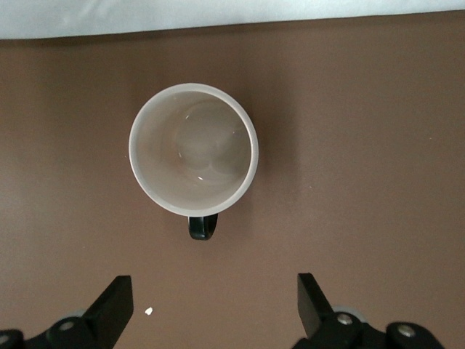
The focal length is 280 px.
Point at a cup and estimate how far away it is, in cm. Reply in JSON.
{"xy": [194, 142], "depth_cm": 28.6}
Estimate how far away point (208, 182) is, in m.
0.286
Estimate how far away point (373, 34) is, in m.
0.251
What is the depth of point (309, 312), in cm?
12.4
